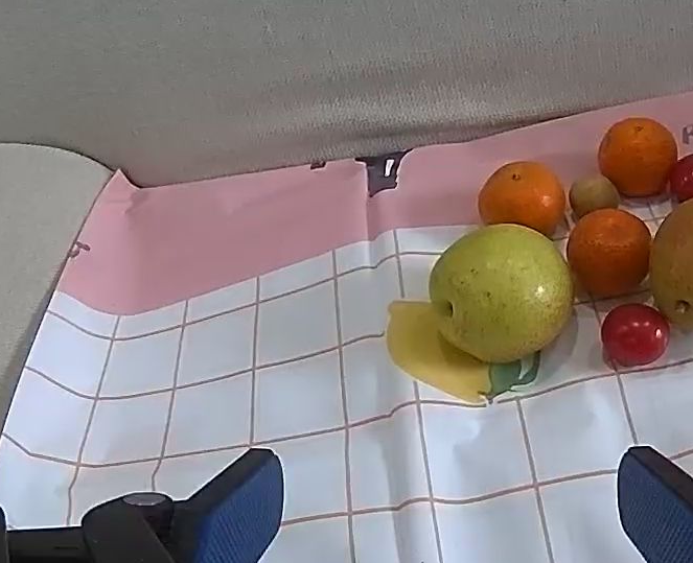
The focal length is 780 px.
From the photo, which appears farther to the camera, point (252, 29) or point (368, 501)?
point (252, 29)

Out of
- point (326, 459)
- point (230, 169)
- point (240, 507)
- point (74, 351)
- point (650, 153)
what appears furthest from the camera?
point (230, 169)

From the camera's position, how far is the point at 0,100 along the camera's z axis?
0.563 metres

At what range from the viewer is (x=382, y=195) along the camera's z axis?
472 mm

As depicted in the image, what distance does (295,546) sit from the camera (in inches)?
13.03

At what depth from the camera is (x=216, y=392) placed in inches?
16.24

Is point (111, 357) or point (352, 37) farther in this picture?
point (352, 37)

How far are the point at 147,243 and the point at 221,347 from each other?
136 millimetres

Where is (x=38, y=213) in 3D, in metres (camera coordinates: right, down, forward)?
(-0.222, -0.047, 0.527)

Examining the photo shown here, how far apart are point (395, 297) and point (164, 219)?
21.3cm

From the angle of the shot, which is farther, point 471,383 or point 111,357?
point 111,357

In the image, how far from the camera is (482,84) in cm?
52.3

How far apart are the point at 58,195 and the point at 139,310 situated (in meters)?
0.132

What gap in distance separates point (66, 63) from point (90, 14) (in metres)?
0.043

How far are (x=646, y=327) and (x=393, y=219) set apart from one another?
16.8 cm

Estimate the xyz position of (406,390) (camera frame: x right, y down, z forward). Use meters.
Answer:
(0.028, 0.051, 0.367)

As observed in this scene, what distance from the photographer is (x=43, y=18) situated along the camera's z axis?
531 mm

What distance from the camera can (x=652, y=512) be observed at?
4.63 inches

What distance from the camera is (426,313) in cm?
39.7

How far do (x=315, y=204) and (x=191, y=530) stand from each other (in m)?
0.400

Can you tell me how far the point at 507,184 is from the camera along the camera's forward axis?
410 millimetres

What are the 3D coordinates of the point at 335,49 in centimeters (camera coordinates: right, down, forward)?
(-1.0, -15.9, 52.2)

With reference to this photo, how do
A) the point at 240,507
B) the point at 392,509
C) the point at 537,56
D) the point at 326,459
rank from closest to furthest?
the point at 240,507 < the point at 392,509 < the point at 326,459 < the point at 537,56
